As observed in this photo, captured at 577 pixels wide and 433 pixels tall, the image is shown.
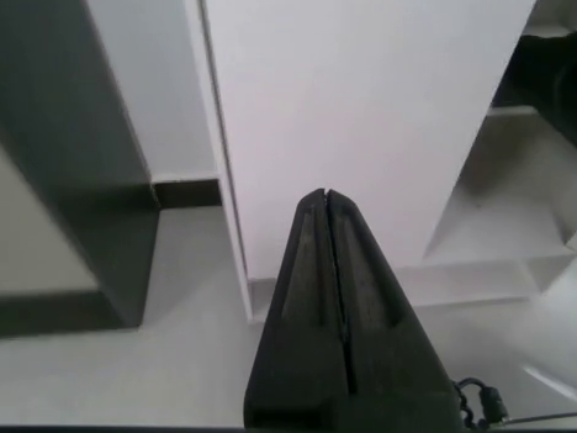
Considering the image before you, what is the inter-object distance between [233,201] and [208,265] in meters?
0.268

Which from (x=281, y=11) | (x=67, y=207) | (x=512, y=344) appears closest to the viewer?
(x=281, y=11)

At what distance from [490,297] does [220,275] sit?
410 mm

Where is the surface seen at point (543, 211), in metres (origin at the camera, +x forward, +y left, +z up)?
(0.541, -0.347, 0.007)

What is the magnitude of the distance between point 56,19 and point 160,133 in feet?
0.745

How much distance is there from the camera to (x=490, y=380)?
533mm

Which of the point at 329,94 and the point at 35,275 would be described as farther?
the point at 35,275

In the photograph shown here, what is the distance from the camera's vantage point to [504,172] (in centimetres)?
58.9

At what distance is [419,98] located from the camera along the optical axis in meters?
0.334

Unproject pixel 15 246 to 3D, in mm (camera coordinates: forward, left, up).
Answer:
(417, 283, -31)

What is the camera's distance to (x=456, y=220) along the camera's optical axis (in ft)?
1.779

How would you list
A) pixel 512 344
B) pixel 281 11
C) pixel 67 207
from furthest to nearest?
pixel 512 344, pixel 67 207, pixel 281 11

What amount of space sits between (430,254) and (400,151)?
193mm

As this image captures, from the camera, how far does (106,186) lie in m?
0.505

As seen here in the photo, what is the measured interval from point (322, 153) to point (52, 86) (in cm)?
27.1

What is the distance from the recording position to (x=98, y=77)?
49.4cm

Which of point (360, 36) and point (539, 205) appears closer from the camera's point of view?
point (360, 36)

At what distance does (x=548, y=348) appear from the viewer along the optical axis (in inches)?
22.10

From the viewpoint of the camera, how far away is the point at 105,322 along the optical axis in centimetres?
56.5

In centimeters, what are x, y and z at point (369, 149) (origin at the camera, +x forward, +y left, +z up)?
(37.1, -7.4, 6.1)

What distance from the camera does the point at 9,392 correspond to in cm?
52.4

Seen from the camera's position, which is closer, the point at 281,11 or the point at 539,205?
the point at 281,11

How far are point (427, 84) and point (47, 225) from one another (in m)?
0.377
